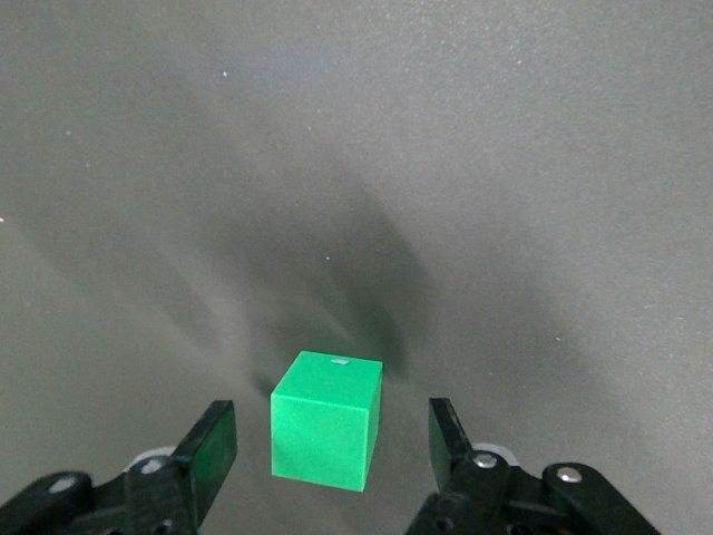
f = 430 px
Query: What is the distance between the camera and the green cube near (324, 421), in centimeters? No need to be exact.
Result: 15
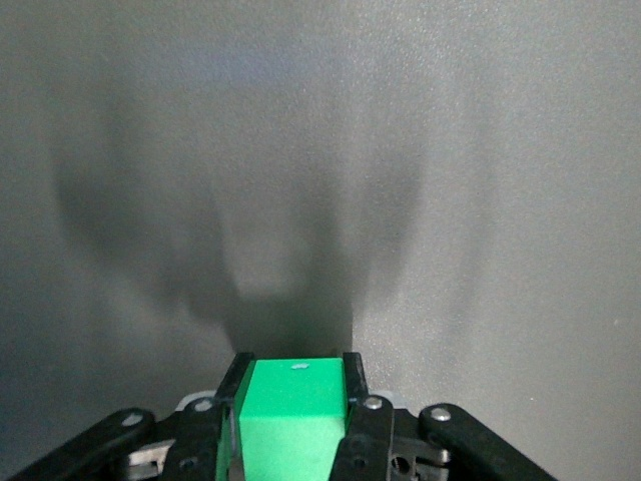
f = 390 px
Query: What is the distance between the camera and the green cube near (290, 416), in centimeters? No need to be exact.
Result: 12
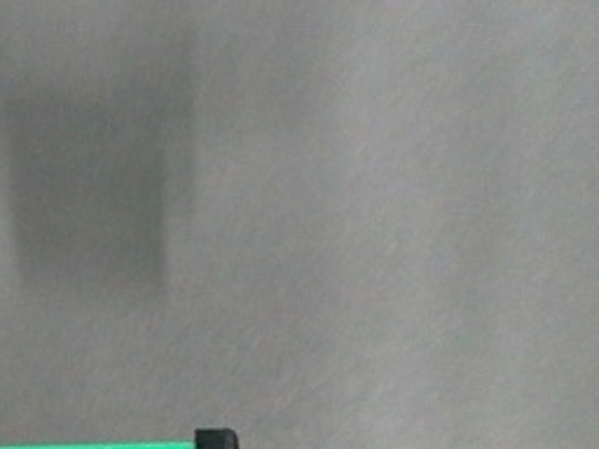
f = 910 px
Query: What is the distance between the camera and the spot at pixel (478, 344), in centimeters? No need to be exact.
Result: 23
